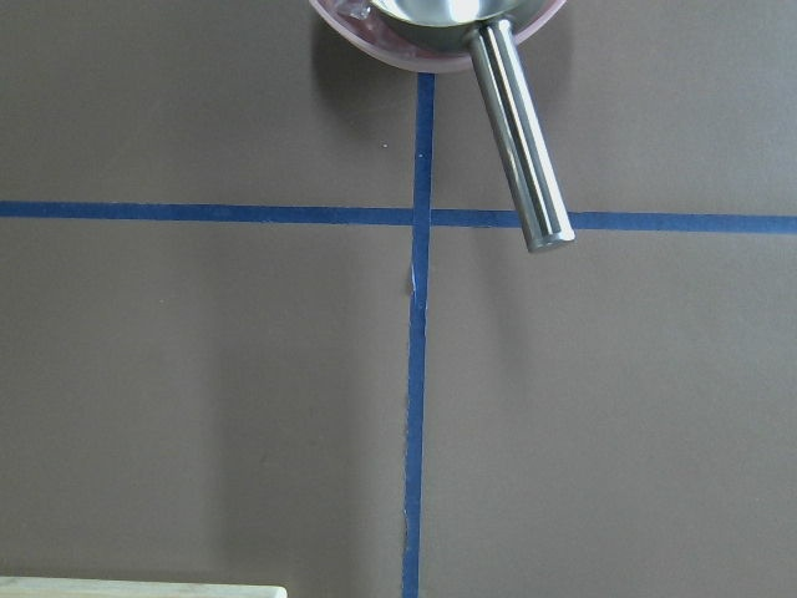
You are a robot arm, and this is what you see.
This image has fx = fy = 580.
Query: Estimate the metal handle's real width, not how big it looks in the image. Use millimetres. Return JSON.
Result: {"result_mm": 17}
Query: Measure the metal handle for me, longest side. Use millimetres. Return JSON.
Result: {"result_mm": 95}
